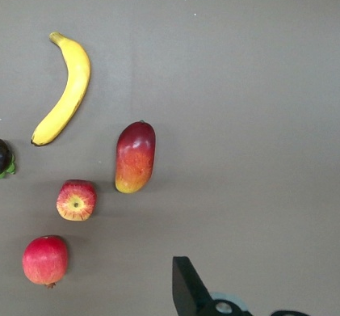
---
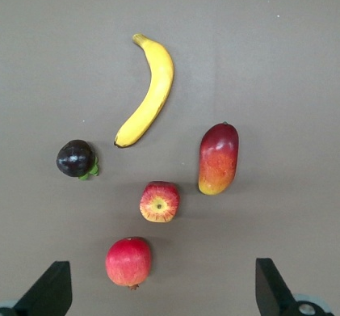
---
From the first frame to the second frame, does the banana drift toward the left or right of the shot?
right
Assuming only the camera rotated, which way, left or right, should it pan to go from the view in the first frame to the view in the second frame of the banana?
left
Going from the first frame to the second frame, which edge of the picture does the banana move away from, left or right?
left
